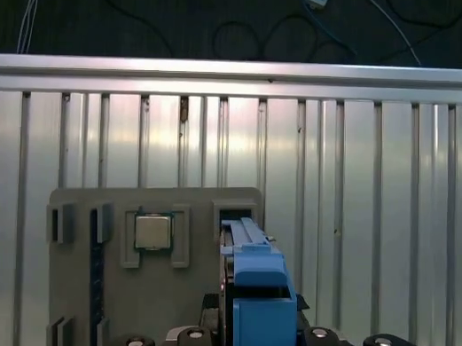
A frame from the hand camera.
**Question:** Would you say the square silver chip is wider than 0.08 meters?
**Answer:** No

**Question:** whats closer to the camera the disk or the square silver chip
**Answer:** The disk

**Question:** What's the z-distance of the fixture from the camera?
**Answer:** 0.339 meters

